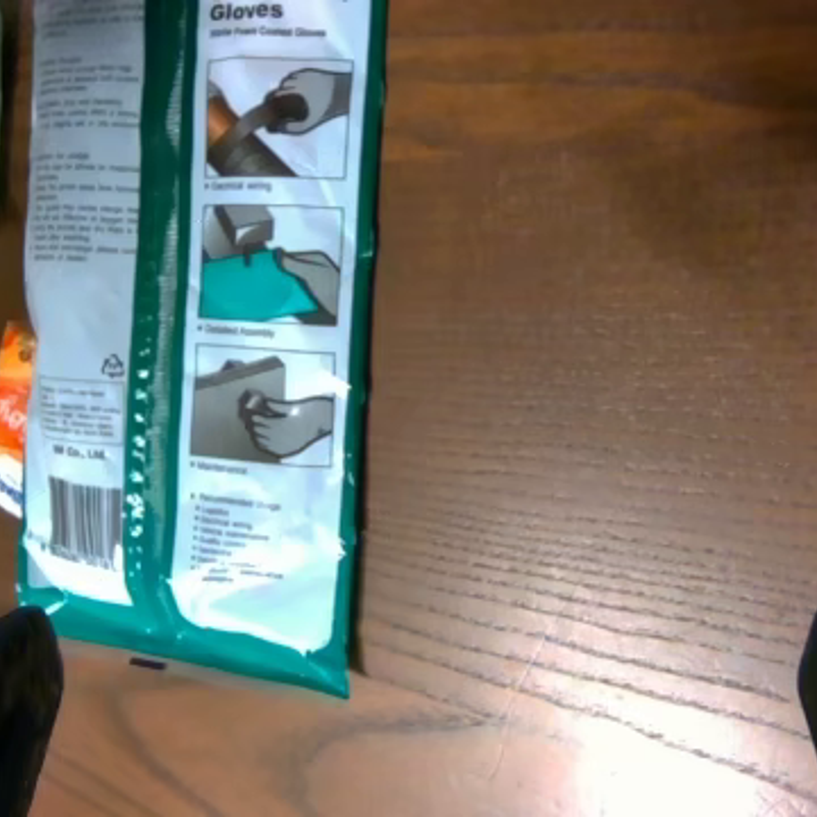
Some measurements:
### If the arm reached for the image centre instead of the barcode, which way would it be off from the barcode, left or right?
right

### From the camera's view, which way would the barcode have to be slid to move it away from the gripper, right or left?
left

